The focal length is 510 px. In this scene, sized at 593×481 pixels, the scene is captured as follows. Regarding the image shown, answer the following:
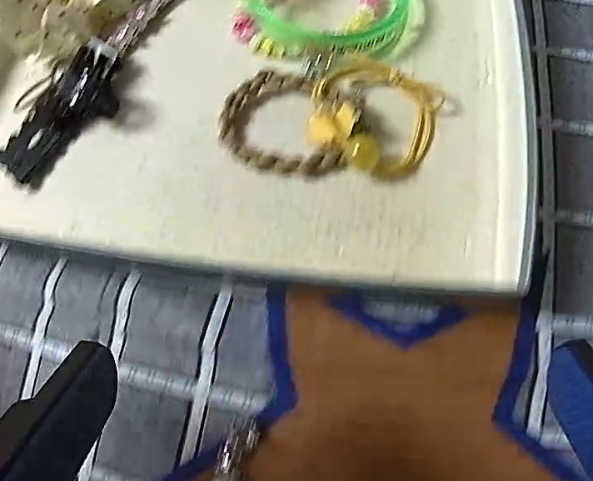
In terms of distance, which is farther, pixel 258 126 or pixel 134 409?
pixel 258 126

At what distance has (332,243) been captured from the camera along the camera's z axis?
19.2 cm

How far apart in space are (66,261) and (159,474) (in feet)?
0.32

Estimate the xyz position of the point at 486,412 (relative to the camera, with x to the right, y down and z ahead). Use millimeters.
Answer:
(64, 60, 161)

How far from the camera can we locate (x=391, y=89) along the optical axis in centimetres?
21.2

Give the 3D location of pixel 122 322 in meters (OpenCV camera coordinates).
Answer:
(-0.070, 0.033, 0.196)

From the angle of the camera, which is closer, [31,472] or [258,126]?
[31,472]

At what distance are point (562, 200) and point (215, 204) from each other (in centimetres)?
14.0

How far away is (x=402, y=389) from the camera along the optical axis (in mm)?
170

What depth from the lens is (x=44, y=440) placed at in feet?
0.26

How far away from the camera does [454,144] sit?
199 mm

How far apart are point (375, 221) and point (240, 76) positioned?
3.74 inches

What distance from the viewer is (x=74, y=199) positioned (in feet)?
0.72

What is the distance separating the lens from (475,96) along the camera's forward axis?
0.21 m

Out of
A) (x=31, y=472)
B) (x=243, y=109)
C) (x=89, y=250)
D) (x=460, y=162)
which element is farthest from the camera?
(x=243, y=109)

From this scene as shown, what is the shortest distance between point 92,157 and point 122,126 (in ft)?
0.07

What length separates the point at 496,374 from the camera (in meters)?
0.17
